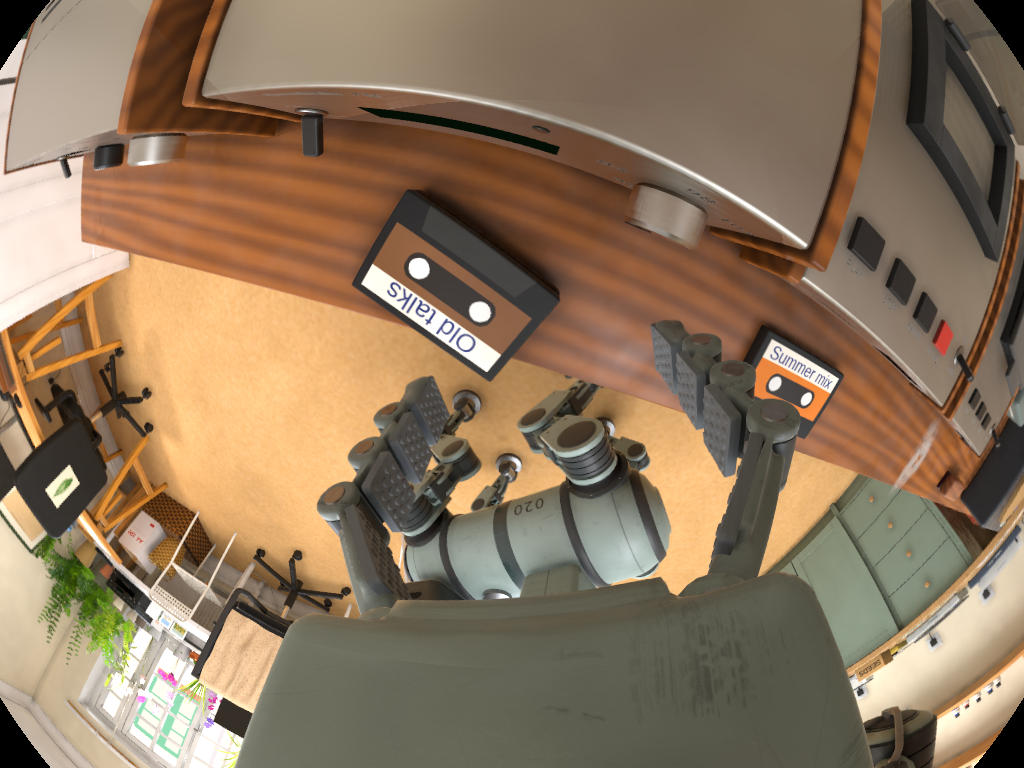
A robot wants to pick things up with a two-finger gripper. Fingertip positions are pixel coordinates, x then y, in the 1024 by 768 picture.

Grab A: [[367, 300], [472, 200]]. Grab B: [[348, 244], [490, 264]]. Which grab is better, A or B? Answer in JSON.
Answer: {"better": "A", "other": "finger_hits_object"}

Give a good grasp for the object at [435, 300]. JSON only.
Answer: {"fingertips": [[418, 337], [502, 221]]}

